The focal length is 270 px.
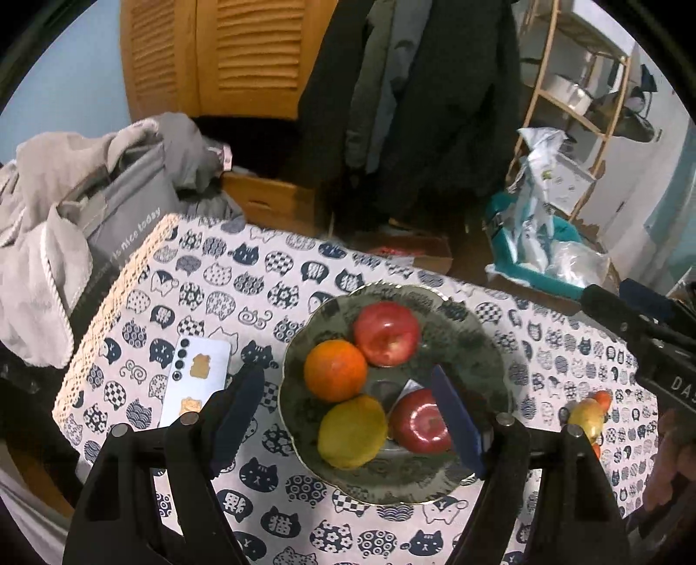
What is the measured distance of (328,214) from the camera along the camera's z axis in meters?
0.841

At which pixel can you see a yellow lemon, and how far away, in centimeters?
(351,431), 21.2 centimeters

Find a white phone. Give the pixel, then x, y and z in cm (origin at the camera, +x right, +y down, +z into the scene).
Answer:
(196, 387), at (-16.9, 10.6, 25.4)

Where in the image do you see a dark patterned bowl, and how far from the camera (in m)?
[487, 348], 0.278 m

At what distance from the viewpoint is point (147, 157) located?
0.976 ft

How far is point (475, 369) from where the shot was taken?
0.285 meters

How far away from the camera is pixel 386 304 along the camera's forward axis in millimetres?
282

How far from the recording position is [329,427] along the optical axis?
220mm

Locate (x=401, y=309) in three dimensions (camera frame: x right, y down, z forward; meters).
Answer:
(0.059, 0.018, 0.282)

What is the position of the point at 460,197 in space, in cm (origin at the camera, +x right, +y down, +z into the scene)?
(27.0, -22.6, 56.4)

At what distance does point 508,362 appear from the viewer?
0.296 m

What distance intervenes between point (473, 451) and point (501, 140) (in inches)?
22.97

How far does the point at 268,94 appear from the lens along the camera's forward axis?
498mm

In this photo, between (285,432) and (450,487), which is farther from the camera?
(285,432)

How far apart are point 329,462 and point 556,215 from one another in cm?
89.6

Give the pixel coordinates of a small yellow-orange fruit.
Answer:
(587,415)

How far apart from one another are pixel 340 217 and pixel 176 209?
1.749 ft

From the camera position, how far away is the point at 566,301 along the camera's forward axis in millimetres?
493

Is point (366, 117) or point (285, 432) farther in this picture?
point (366, 117)

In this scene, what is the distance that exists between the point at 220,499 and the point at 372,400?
7.60 inches

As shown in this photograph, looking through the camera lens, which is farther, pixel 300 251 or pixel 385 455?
pixel 300 251
